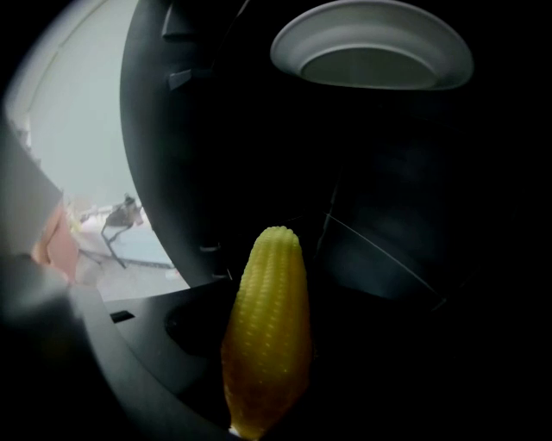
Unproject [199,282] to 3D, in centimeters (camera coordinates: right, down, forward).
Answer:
(-14.0, 11.8, 20.4)

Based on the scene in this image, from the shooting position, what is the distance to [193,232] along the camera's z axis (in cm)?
15.6

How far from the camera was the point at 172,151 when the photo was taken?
0.331ft

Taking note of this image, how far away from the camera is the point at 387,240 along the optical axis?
0.180 metres

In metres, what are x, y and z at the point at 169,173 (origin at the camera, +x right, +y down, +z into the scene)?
(-0.111, -0.046, 0.109)

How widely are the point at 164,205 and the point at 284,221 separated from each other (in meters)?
0.179

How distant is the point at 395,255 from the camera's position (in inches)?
6.76

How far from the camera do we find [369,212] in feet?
0.657

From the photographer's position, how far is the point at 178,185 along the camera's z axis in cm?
12.0

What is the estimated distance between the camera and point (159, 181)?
107 millimetres

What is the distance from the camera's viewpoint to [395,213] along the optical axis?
0.527ft

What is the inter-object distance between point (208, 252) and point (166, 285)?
95.7 cm
